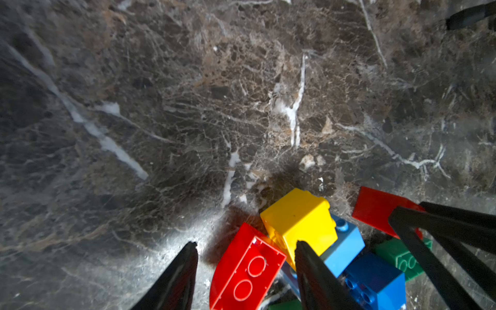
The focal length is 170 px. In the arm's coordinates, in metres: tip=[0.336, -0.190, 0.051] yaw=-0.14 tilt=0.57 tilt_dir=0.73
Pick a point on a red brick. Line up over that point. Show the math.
Red brick: at (246, 268)
Spot straight below the gripper: (225, 222)
Gap right in the picture: about 0.008 m
Gap up in the picture: about -0.022 m
Picture right, in the arm's axes = (cos(yaw), sin(yaw)) = (cos(-0.14), sin(-0.14)) = (0.990, -0.140)
Picture up, in the arm's axes = (-sin(yaw), cos(yaw)) = (0.140, 0.990)
Move = gap right * picture right + gap up * picture up = 0.008 * (0.990, -0.140) + (-0.022) * (0.140, 0.990) = (0.005, -0.023) m
New position = tip + move = (0.336, -0.190) + (0.005, -0.023) = (0.341, -0.213) m
Length of the move = sqrt(0.005^2 + (-0.023)^2) = 0.024 m
Lined up before moving (within 0.02 m)? 0.024 >= 0.02, so no
